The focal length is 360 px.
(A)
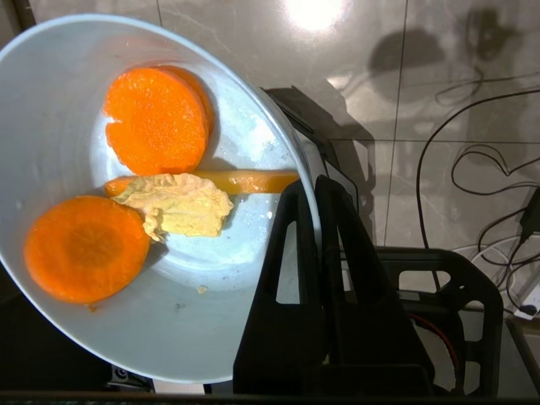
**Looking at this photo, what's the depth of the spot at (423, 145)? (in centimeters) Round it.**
95 cm.

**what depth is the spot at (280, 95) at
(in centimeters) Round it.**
97 cm.

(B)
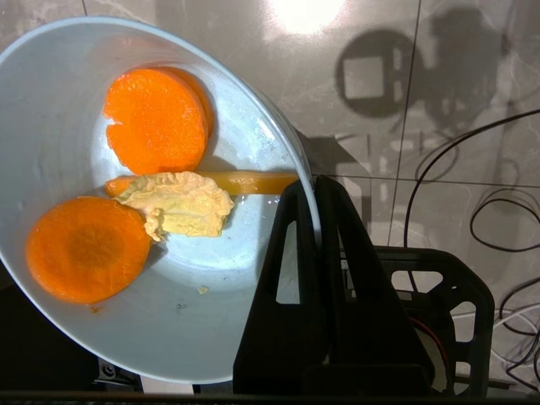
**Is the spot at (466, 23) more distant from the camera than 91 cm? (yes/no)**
No.

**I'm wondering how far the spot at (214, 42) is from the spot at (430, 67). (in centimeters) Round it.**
39 cm.

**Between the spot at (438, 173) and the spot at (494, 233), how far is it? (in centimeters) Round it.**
19 cm.

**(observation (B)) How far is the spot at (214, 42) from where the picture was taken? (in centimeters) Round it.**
68 cm.

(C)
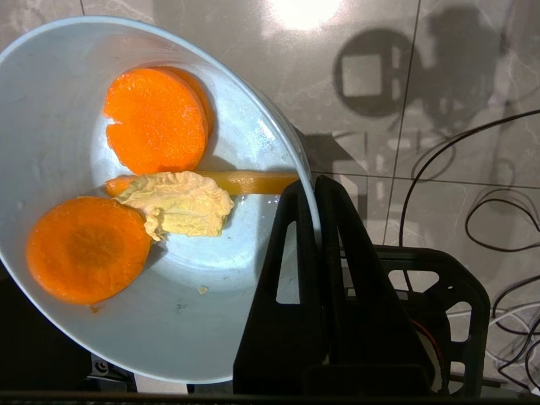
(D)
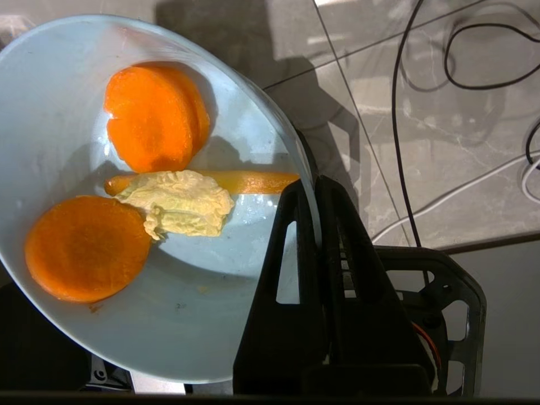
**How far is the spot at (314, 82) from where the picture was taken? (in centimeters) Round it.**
64 cm.

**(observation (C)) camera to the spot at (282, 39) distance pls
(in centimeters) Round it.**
64 cm.

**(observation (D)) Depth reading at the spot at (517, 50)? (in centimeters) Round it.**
55 cm.

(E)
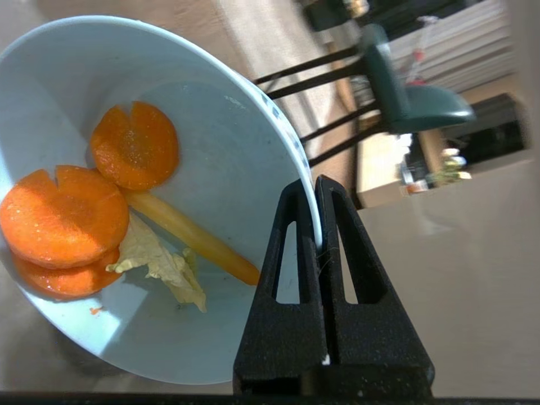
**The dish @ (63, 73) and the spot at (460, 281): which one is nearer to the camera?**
The dish @ (63, 73).

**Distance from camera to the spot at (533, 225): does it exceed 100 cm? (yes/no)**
No.

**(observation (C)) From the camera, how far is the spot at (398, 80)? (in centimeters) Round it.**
63 cm.

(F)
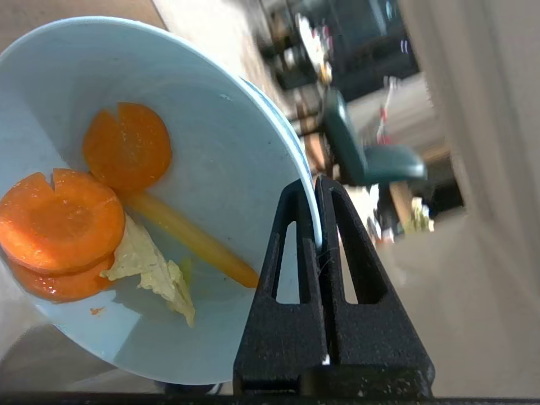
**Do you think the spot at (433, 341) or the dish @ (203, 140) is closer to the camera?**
The dish @ (203, 140).

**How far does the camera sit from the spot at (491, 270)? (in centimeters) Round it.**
58 cm.

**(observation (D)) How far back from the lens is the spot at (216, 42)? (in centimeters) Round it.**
62 cm.

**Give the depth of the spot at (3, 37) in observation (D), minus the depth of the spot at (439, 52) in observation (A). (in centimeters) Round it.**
-16 cm.

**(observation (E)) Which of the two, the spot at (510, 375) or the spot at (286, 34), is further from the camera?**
The spot at (286, 34).

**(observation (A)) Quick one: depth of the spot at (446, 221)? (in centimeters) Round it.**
103 cm.

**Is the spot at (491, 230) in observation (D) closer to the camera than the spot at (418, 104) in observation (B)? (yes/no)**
No.

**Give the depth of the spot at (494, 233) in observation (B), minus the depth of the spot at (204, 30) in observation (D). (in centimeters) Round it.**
13 cm.

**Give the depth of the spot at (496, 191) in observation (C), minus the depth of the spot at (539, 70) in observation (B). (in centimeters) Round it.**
11 cm.

